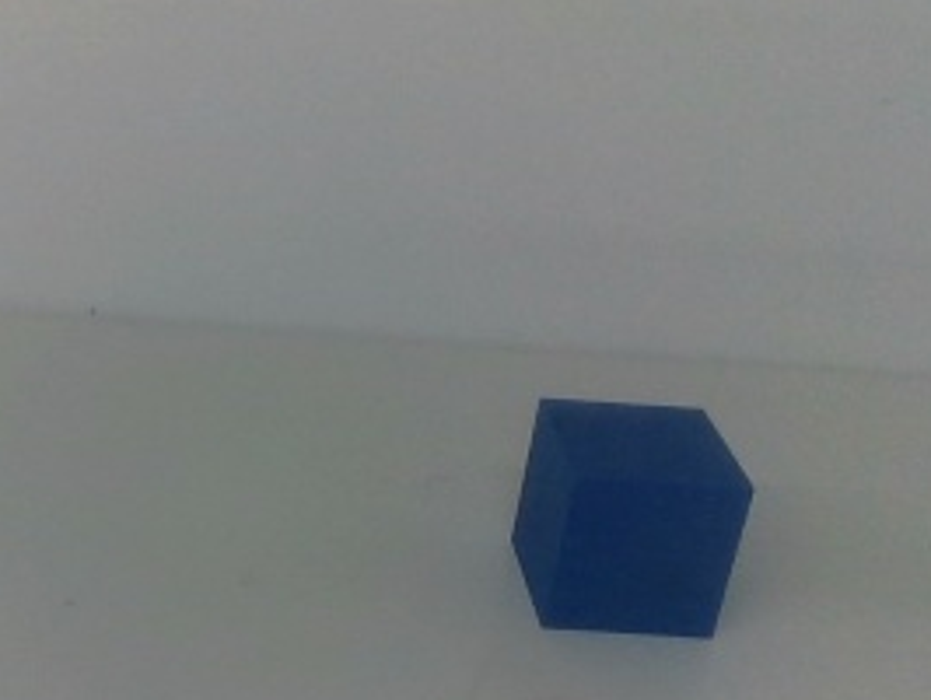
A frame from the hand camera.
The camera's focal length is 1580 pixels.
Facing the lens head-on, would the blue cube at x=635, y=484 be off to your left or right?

Left

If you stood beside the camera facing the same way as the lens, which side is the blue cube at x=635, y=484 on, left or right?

Right

